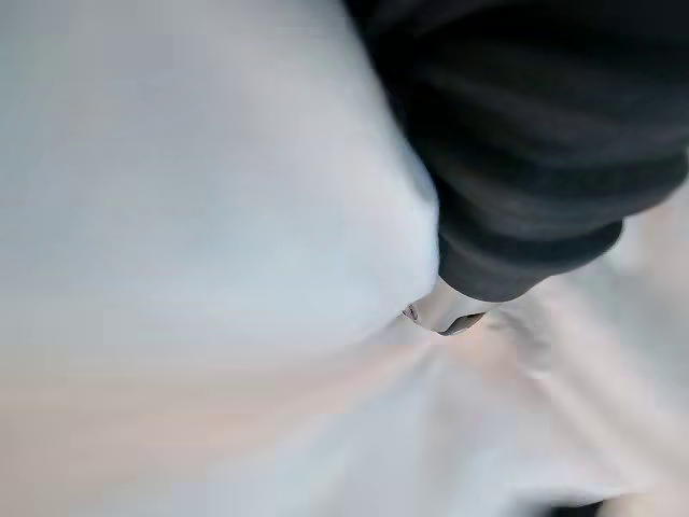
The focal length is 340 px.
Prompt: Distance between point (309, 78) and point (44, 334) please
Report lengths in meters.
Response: 0.068 m

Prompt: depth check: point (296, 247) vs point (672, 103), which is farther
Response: Point (296, 247)

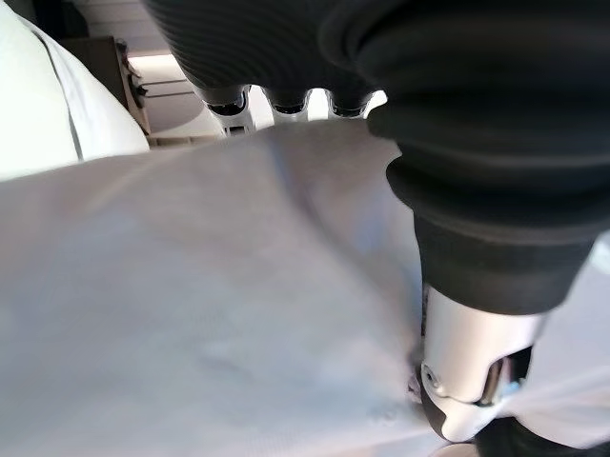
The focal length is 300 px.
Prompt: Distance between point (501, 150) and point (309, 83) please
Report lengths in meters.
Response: 0.056 m

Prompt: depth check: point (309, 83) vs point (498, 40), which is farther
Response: Point (309, 83)

